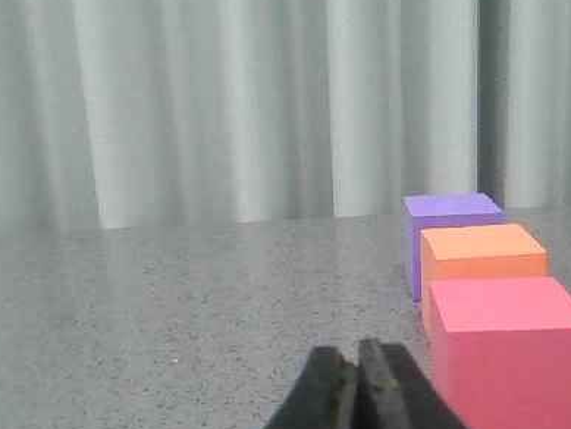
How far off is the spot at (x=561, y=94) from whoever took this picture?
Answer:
27.6 inches
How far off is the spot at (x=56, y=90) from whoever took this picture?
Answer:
28.5 inches
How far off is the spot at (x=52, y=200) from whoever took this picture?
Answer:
29.9 inches
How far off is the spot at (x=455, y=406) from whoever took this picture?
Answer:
11.3 inches
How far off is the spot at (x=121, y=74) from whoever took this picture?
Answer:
27.6 inches
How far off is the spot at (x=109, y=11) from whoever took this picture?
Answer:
27.0 inches
